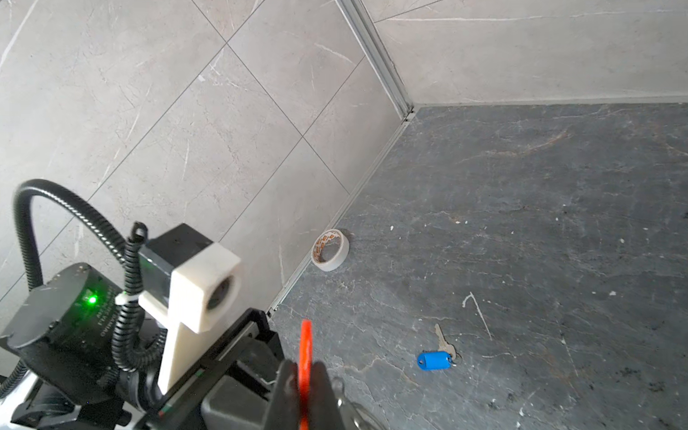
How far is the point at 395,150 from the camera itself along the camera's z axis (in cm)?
79.6

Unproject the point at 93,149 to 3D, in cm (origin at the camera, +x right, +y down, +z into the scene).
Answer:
(-45.3, -11.1, 49.2)

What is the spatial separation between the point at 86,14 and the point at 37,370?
1.792 ft

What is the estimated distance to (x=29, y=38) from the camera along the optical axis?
40.9 cm

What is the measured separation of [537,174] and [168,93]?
2.220 ft

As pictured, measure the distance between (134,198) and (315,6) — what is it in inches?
22.09

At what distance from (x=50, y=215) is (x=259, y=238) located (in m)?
0.406

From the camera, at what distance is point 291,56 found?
677 millimetres

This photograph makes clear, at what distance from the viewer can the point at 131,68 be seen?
0.499 meters

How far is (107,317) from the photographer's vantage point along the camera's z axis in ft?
0.609

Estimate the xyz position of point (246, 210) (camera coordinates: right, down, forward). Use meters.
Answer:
(-0.235, -0.011, 0.698)

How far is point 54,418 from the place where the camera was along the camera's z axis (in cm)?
21.1

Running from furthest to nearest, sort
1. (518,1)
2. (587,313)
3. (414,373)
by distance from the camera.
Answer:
(518,1) → (414,373) → (587,313)

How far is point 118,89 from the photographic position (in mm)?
495

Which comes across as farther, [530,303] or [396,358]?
[396,358]

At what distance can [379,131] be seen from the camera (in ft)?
2.900

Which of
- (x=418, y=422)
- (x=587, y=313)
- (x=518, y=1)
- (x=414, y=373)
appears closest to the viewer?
(x=587, y=313)

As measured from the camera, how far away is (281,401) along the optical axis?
7.5cm

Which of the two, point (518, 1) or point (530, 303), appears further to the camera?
point (518, 1)

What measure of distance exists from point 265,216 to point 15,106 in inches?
19.10

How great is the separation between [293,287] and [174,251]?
0.595 metres

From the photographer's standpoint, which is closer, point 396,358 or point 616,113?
point 396,358

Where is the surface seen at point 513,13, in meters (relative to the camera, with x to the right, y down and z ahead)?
(0.285, -0.324, 0.549)
